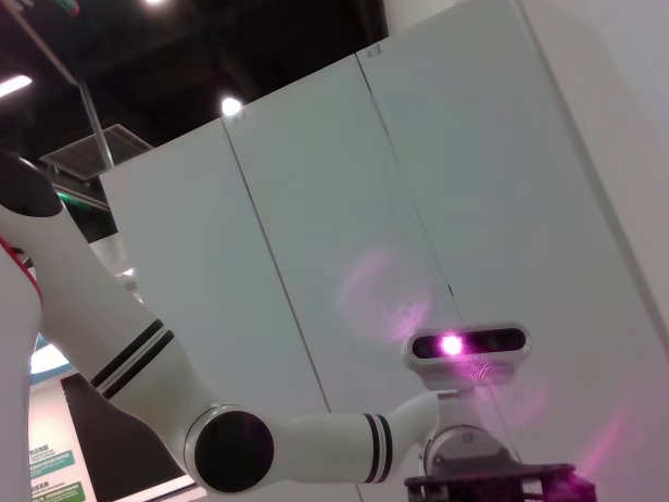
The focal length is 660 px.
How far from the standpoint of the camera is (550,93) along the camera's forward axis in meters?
1.345

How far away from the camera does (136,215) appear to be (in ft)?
5.141

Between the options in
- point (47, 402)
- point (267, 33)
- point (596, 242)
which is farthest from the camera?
point (47, 402)

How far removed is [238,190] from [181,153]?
0.167m

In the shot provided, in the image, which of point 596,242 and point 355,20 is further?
point 355,20

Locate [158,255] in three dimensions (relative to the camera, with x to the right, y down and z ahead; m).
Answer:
(-0.411, 0.011, 1.547)

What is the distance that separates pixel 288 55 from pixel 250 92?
0.345 metres

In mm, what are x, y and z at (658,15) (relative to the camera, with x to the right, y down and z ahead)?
(382, -277, 775)

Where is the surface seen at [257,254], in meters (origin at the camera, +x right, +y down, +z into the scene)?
(-0.173, 0.009, 1.491)

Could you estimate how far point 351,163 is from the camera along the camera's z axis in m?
1.449

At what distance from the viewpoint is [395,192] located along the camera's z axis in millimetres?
1423

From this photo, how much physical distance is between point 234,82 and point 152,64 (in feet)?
1.992

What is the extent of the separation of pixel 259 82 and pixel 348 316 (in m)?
3.131

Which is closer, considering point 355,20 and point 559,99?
point 559,99

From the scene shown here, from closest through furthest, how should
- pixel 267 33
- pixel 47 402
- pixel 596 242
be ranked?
pixel 596 242 < pixel 267 33 < pixel 47 402

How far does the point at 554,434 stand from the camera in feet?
4.333

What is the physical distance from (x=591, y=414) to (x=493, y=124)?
0.617 metres

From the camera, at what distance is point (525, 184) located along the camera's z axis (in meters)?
1.346

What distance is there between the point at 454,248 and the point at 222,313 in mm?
545

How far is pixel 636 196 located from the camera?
1.116 metres

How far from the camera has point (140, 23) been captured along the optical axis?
3.409 meters

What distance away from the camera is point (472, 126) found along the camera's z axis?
1.381 m
